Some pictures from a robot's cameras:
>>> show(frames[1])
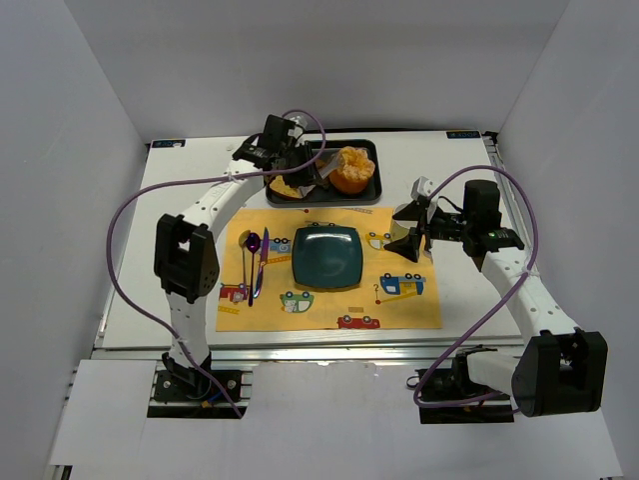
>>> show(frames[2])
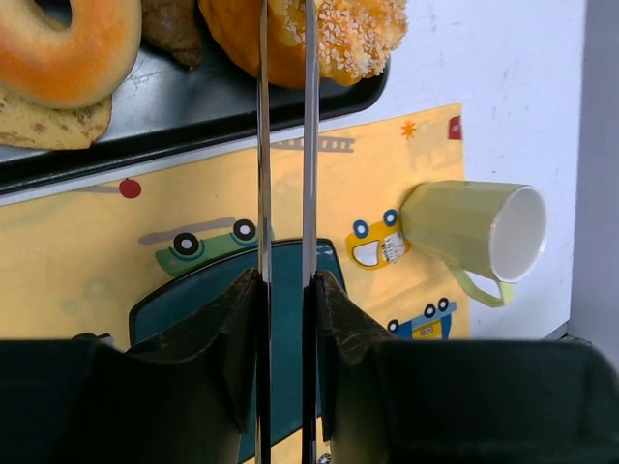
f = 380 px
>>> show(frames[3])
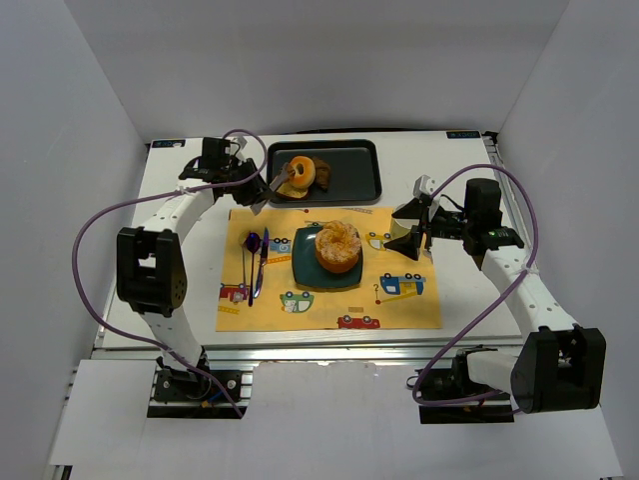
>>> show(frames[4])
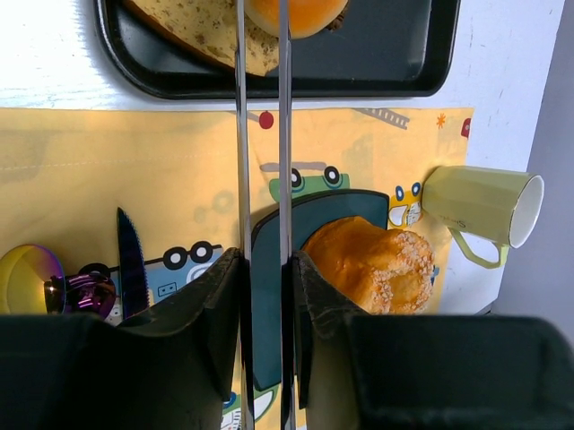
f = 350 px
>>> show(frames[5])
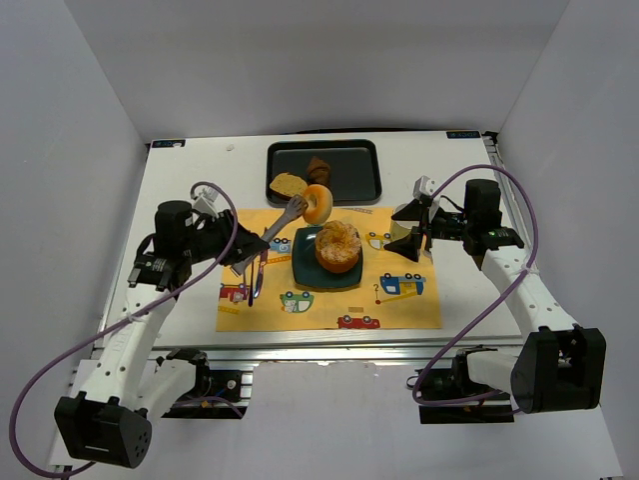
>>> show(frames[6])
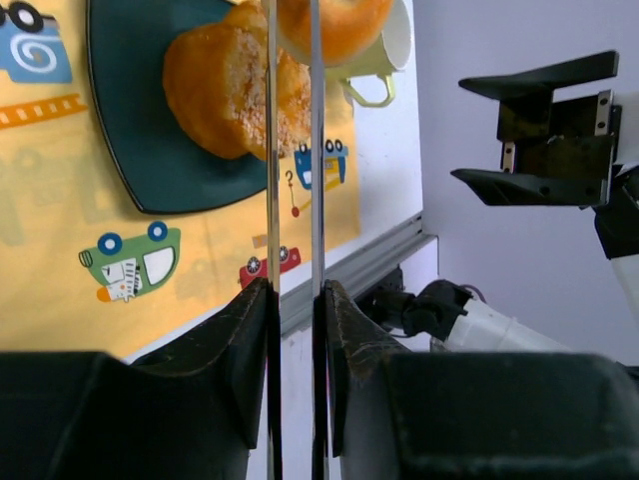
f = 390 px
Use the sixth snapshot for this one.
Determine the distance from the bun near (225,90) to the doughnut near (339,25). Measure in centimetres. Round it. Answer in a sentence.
I'd say 12 cm.
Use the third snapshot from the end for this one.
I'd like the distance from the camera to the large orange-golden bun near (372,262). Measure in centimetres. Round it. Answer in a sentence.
Its depth is about 28 cm.
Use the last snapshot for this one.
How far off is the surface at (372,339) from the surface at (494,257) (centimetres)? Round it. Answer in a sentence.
That's roughly 82 cm.
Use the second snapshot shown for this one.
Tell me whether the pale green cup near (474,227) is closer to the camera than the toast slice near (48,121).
no
